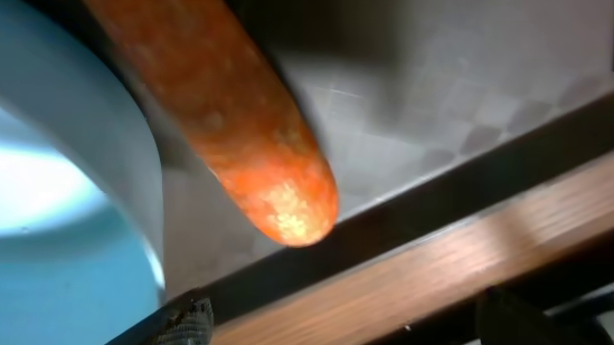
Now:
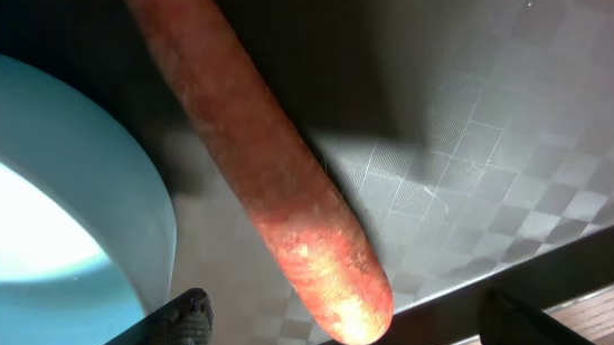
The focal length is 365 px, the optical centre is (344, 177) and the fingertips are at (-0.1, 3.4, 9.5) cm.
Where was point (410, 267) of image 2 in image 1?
[358, 163]
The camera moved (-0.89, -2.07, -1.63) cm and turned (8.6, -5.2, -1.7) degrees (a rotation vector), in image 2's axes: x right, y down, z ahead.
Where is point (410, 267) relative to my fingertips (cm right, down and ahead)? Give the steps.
Same point in image 1: (358, 163)
Lens distortion: small
Without the rotation = (358, 163) rotated by (-8.6, 5.2, 1.7) degrees = (391, 219)
Disparity in y = 219 - 267 = -48 px
Pixels from centre = 219 - 177 = 42 px
Depth = (focal length × move down - pixels from centre × move ahead) / disparity = (365 × (-2.07) - 42 × (-1.63)) / (-48) = (-755.55 - (-68.46)) / (-48) = -687.09 / (-48) = 14.3 cm
Right of the camera = (x - centre x) × depth / focal length = (410 - 344) × 14.3 / 365 = 2.6 cm
Down from the camera = (y - centre y) × depth / focal length = (267 - 177) × 14.3 / 365 = 3.5 cm
From the fingertips = (right, down, depth) - fingertips = (2.6, 3.5, 14.3) - (-0.1, 3.4, 9.5) = (2.7, 0.1, 4.8) cm
Between the fingers? no
